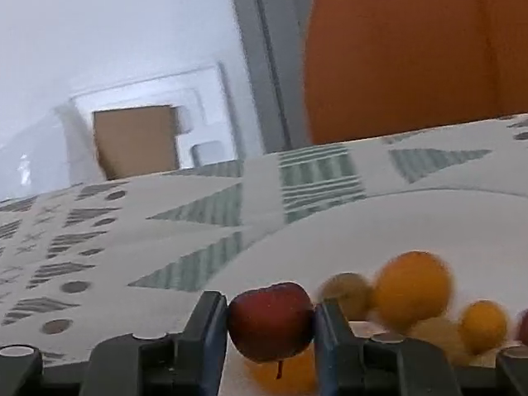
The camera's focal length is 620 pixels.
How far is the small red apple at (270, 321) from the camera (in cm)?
13.4
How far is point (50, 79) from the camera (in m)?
1.748
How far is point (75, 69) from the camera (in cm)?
173.4
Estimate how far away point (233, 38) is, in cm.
168.9
